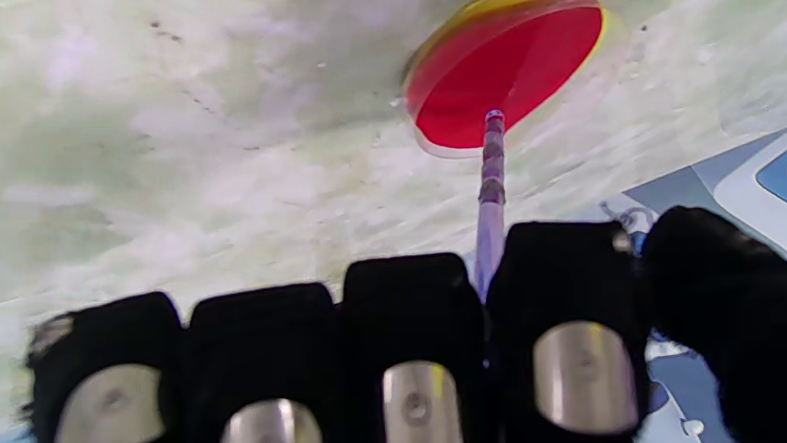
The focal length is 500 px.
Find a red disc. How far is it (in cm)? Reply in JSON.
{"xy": [502, 65], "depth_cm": 17.4}
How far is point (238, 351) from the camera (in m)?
0.081
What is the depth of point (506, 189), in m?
0.326
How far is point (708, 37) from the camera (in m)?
0.238
